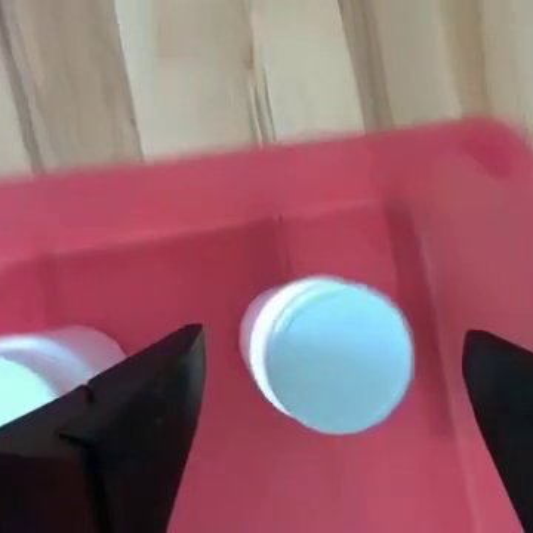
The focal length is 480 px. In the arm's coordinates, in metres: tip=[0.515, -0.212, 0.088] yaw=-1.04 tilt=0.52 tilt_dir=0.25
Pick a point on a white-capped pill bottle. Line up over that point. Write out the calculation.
White-capped pill bottle: at (329, 353)
Spot straight below the gripper: (339, 354)
Gap right in the picture ≈ -0.002 m
Gap up in the picture ≈ 0.000 m
Picture right, in the arm's axes = (cos(yaw), sin(yaw)) = (cos(-1.04), sin(-1.04)) = (0.506, -0.862)
Picture up, in the arm's axes = (-sin(yaw), cos(yaw)) = (0.862, 0.506)
Move = gap right × picture right + gap up × picture up = -0.002 × (0.506, -0.862) + 0.000 × (0.862, 0.506) = (-0.001, 0.002) m
New position = tip + move = (0.515, -0.212) + (-0.001, 0.002) = (0.514, -0.210) m
Length of the move = √((-0.001)² + 0.002²) = 0.002 m
Lined up before moving (within 0.02 m)? 0.002 < 0.02, so yes
